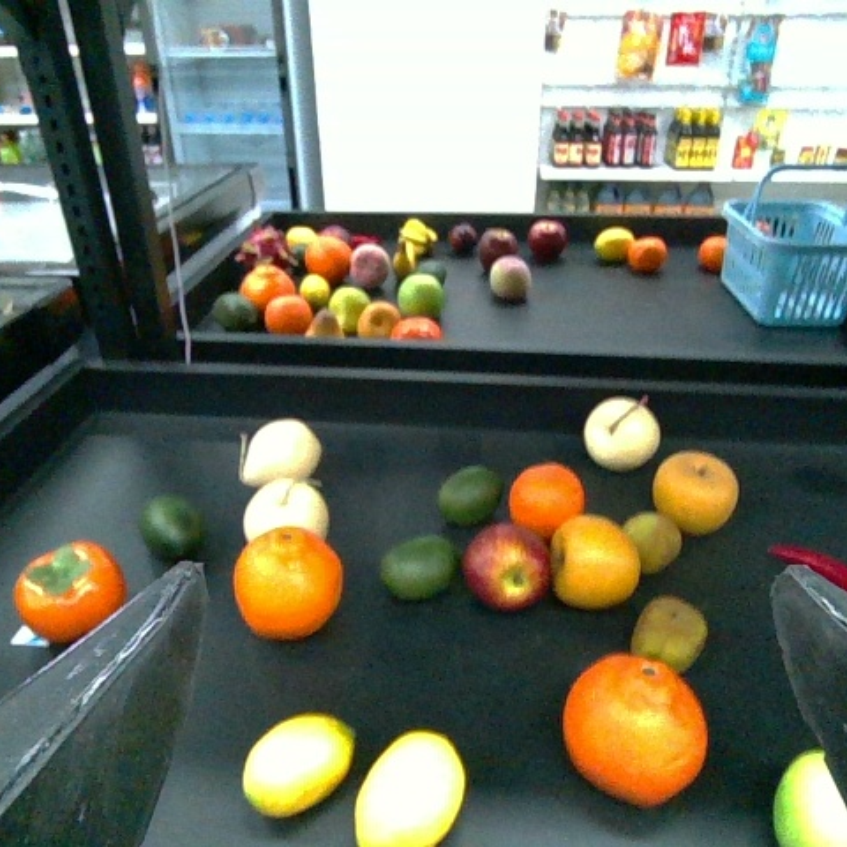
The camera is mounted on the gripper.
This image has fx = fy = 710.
In centimetres, how far is the lemon from the fingertips along x, y and z, given camera axes x right, y down, z forward? Positive values mean it lies in that axis's positive direction from the fingertips.
Answer: (-1.9, 21.3, 35.9)
